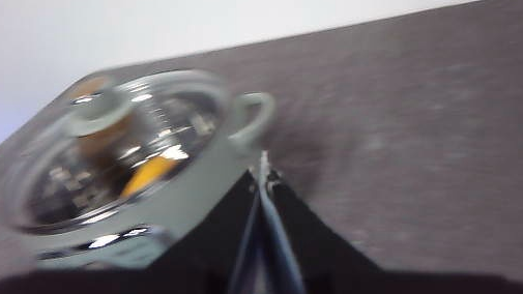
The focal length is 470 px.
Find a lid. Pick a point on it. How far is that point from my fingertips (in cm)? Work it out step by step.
Where the fingertips would meet: pixel (260, 179), depth ~ 13.4 cm
Lid: pixel (122, 138), depth ~ 54.3 cm
Ahead = object depth - fingertip depth = 54.3 - 13.4 = 40.9 cm
Right of the fingertips ~ -16.1 cm
Down from the fingertips ~ 3.1 cm
Straight-line distance = sqrt(ahead**2 + right**2 + down**2) = sqrt(40.9**2 + (-16.1)**2 + 3.1**2) = 44.1 cm
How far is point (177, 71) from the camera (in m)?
0.541
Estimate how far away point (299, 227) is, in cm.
9.4
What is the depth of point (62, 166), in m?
0.512
